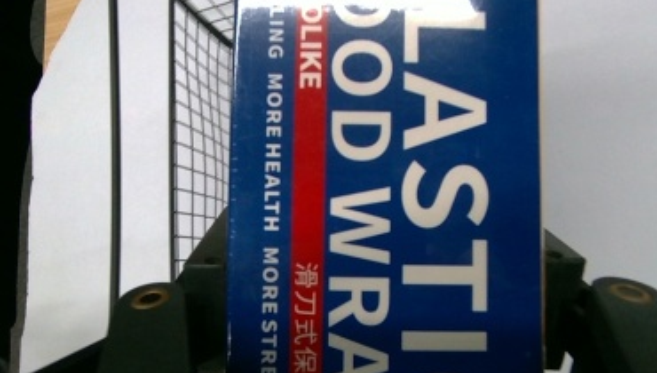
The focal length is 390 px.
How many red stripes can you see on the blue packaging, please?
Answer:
There is one red stripe on the blue packaging.
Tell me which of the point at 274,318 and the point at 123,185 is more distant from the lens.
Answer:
The point at 123,185.
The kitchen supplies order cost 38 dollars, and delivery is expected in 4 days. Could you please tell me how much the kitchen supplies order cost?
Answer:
The kitchen supplies order cost 38 dollars.
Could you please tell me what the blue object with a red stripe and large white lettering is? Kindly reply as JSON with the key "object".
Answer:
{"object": "box of plastic food wrap"}
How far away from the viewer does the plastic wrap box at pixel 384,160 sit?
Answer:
~6.2 cm.
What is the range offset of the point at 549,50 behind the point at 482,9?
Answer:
~17.2 cm.
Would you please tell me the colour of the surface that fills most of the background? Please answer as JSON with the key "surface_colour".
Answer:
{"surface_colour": "white"}
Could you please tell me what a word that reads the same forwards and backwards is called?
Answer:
A palindrome
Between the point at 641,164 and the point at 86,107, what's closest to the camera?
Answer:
The point at 641,164.
